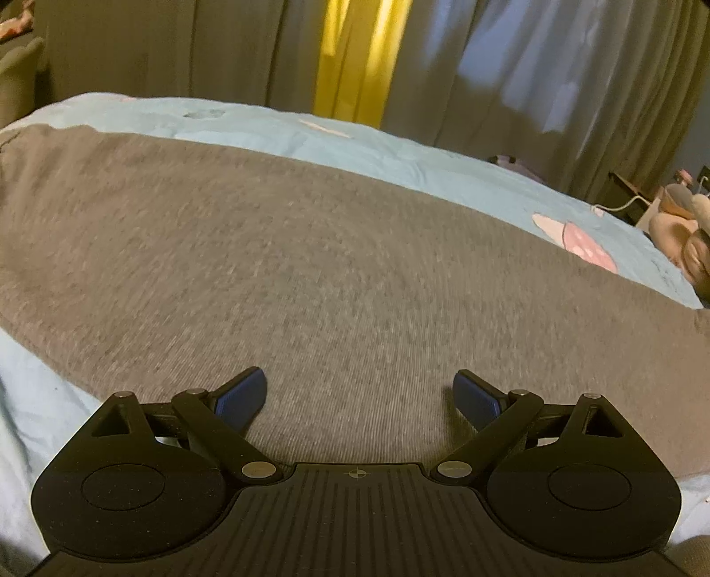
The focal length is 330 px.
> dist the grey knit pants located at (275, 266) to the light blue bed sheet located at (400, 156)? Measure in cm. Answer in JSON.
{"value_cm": 25.4}
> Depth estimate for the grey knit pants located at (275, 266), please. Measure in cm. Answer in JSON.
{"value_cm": 18.8}
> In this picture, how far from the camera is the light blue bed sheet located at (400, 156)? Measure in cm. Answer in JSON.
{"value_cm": 37.0}
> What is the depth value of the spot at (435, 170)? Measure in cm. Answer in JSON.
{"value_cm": 37.2}
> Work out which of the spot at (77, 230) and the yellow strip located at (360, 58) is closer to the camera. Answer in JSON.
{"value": "spot at (77, 230)"}
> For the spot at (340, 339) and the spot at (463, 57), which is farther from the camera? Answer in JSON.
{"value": "spot at (463, 57)"}
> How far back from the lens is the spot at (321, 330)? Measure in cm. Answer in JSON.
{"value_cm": 16.8}
